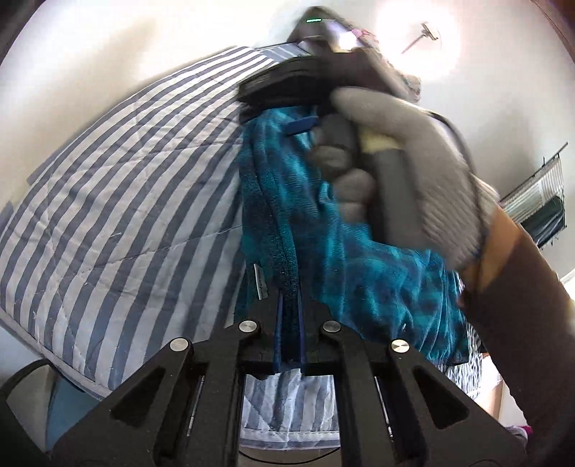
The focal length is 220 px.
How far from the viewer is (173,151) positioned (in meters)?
0.212

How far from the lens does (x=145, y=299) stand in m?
0.140

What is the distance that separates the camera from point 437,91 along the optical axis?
47.44 inches

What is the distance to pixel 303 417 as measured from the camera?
0.476 feet

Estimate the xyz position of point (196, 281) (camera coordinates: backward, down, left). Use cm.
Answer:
(-16.9, 4.4, 7.6)

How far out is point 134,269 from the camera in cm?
14.5

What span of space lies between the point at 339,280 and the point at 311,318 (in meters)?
0.082

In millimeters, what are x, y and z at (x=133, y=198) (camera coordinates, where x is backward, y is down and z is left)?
(-168, -28, 142)

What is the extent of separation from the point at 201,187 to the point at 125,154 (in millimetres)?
97

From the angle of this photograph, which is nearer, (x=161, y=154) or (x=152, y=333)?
(x=152, y=333)

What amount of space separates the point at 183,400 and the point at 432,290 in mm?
278

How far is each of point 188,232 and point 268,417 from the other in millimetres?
177

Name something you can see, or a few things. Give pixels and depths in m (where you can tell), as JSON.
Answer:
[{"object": "teal checked fleece garment", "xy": [287, 223]}, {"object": "blue-and-white striped quilt", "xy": [119, 200], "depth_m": 0.158}, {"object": "small white label", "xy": [259, 282]}]

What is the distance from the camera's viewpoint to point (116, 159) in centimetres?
17.1

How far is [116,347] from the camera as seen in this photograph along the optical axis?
0.358 feet

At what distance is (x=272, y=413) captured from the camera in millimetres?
137

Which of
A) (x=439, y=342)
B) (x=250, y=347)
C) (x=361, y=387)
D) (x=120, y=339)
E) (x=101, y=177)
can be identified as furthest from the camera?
(x=439, y=342)

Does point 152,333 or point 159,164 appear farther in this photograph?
point 159,164
